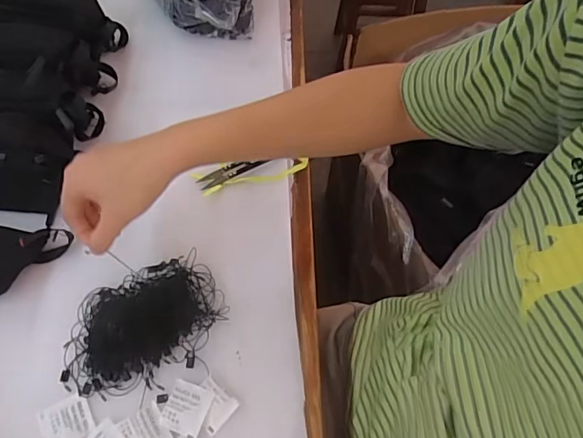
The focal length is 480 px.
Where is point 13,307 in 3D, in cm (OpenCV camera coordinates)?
(-27.8, 8.8, 47.2)

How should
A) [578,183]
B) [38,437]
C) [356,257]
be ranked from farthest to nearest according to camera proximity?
[356,257] → [38,437] → [578,183]

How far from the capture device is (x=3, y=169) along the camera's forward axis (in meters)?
0.48

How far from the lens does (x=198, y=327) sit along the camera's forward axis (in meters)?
0.46

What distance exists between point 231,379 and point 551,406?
264mm

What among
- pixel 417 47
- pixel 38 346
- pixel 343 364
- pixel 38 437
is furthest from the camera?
pixel 417 47

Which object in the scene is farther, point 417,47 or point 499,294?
point 417,47

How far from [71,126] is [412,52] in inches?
31.20

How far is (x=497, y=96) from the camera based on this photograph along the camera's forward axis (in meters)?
0.32

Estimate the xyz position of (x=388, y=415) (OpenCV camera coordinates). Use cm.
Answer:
(8.6, 17.4, 43.5)

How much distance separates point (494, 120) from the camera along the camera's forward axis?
1.077ft

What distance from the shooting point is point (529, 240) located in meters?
0.29

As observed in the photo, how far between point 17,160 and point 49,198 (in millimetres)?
52

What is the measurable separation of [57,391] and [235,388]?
0.16 m

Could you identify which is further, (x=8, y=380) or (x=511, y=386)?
(x=8, y=380)

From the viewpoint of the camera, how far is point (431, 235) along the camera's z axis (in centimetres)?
100.2

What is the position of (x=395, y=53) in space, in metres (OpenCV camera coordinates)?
(0.225, -0.360, 1.032)

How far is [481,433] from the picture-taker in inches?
12.86

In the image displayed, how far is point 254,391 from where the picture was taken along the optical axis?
442 millimetres

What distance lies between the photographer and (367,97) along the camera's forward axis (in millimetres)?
416

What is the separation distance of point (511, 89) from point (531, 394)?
185 millimetres

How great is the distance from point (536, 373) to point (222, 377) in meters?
0.26

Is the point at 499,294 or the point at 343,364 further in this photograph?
the point at 343,364
